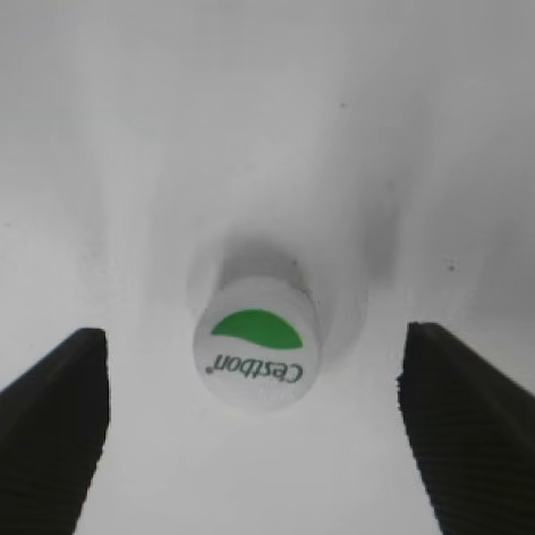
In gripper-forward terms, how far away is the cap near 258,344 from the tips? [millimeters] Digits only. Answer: 7
